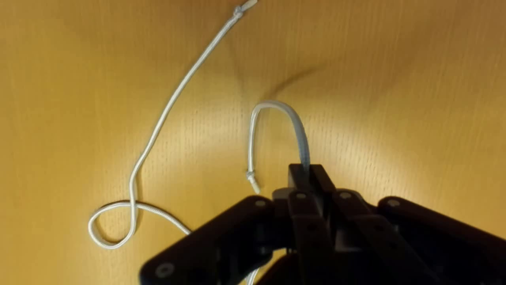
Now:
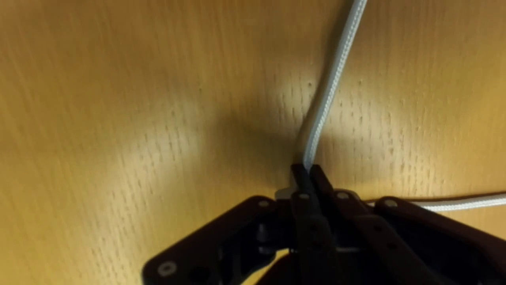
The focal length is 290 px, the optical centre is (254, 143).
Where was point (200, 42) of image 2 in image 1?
[100, 105]
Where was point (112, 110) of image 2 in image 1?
[61, 124]
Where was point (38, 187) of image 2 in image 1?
[25, 149]
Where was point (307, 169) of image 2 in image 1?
on the gripper
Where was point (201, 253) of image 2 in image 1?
on the gripper
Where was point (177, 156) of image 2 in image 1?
[85, 150]
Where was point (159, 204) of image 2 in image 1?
[75, 170]
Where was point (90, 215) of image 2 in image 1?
[44, 167]
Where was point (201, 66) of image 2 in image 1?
[99, 114]
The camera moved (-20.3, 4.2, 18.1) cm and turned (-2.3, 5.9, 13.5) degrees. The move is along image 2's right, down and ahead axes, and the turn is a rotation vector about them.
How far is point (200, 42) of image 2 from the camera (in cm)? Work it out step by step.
Same point in image 1: (100, 105)
Lens distortion: small
With the camera's turn undone = (100, 105) rotated by (2.3, -5.9, -13.5) degrees = (52, 134)
Disparity in x = 52 - 200 = -148 px
Pixels from centre = 52 - 254 = -202 px
Depth = (focal length * move right - pixels from centre * move ahead) / disparity = (290 * (-20.3) - (-202) * 18.1) / (-148) = (-5887 - (-3656.2)) / (-148) = -2230.8 / (-148) = 15.1 cm
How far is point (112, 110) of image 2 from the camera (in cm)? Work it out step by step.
Same point in image 1: (61, 124)
Lens distortion: small
With the camera's turn undone = (61, 124) rotated by (2.3, -5.9, -13.5) degrees = (14, 163)
Disparity in x = 14 - 112 = -98 px
Pixels from centre = 14 - 254 = -240 px
Depth = (focal length * move right - pixels from centre * move ahead) / disparity = (290 * (-20.3) - (-240) * 18.1) / (-98) = (-5887 - (-4344)) / (-98) = -1543 / (-98) = 15.7 cm
